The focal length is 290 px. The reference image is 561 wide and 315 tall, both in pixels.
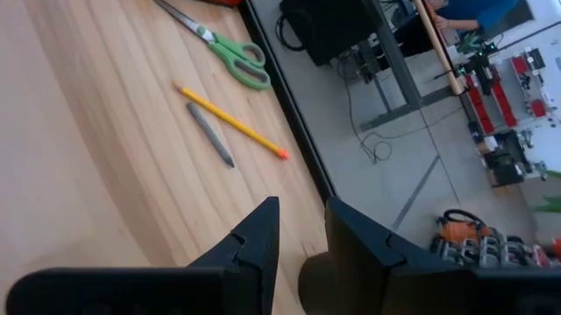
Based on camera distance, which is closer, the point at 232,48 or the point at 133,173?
the point at 133,173

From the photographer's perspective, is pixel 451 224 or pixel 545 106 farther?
pixel 545 106

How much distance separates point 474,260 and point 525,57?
11.038 feet

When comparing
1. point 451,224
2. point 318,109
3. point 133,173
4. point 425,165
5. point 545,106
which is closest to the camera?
point 133,173

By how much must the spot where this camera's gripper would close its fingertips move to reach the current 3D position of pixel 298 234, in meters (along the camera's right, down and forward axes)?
(0.017, 0.083, 0.276)

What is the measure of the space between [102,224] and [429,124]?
182.79 inches

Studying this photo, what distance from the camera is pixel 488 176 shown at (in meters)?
5.100

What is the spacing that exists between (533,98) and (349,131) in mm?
3657

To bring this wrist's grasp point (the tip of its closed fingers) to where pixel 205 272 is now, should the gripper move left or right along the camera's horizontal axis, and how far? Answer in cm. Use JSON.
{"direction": "left", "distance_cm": 1.9}

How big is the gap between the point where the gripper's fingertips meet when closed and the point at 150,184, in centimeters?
20.0

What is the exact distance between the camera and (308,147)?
0.440 m

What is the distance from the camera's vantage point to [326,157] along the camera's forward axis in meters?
2.105

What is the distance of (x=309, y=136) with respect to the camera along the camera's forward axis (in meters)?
0.447

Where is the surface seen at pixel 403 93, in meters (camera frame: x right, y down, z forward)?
(1.063, -0.564, 2.405)

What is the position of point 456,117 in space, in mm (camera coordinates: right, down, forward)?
(3182, -750, 5053)

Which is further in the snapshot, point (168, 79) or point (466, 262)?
point (466, 262)

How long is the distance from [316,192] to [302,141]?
0.082 metres

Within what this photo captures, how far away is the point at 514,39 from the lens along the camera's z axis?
4.086 metres

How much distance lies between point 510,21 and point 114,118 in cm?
550.5

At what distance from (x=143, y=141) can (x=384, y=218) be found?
2.497 meters

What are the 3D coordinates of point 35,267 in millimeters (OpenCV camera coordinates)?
(-163, 73, 190)

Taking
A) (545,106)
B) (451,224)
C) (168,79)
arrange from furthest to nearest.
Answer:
(545,106) → (451,224) → (168,79)

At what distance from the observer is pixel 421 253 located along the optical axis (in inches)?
2.53

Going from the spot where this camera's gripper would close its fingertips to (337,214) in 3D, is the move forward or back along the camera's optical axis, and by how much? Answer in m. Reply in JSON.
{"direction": "back", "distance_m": 0.020}

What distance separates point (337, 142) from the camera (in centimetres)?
228.4

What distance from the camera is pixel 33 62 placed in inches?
8.83

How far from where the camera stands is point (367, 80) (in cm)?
303.8
